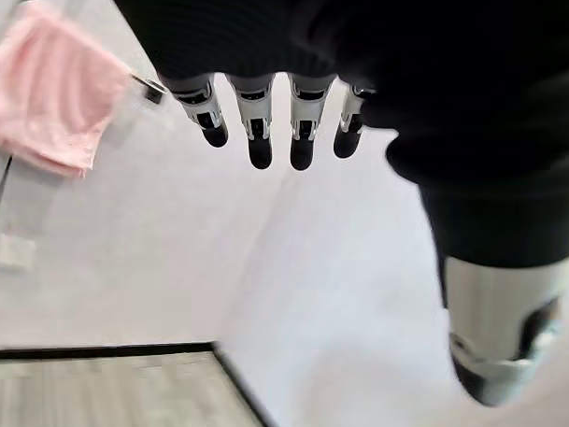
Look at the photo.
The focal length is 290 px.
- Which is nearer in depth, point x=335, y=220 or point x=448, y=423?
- Point x=448, y=423
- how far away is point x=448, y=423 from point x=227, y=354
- 31.0 inches
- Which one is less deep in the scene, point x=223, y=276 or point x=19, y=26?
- Point x=19, y=26
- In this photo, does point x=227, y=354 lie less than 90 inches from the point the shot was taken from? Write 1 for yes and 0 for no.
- 1
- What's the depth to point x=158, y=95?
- 34.8 inches
